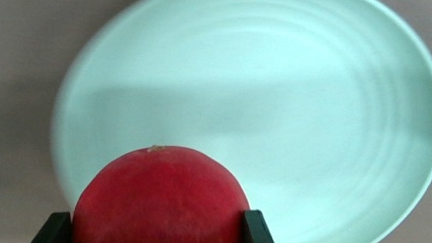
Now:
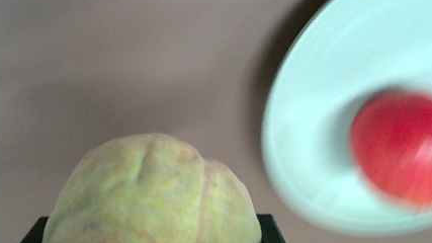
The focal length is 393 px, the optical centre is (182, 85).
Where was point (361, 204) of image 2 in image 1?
hidden
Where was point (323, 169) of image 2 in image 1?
hidden
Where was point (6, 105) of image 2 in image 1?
out of view
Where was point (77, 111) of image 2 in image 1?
out of view
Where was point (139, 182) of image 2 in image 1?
out of view
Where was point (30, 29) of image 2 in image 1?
out of view
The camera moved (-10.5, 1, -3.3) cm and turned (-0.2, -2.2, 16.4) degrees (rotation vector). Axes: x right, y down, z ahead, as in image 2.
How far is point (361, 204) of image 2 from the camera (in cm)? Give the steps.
Match in image 1: hidden, so can't triangulate
Depth ~ 32.3 cm
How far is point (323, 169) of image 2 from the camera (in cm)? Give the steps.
Match in image 1: hidden, so can't triangulate
Depth ~ 30.5 cm
